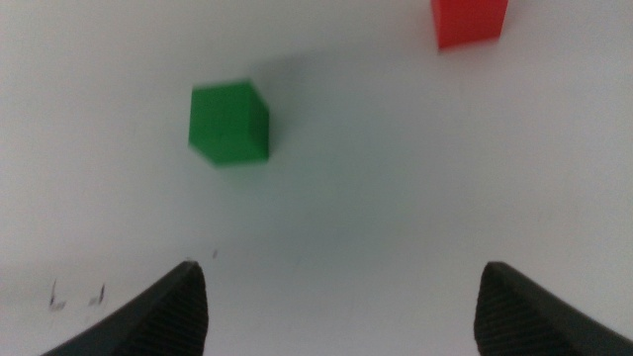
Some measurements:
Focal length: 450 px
Q: Someone told to hand over the left one of the green cube near column 229, row 110 and the red cube near column 469, row 19, as seen in this photo, gives the green cube near column 229, row 110. Was that wrong?
A: No
Q: A hand reaching in from which edge of the photo is less likely to knock the red cube near column 469, row 19, left or right?
A: Left
Q: In the camera image, which side of the green cube near column 229, row 110, right or left, is the one farther from the gripper?
A: Left
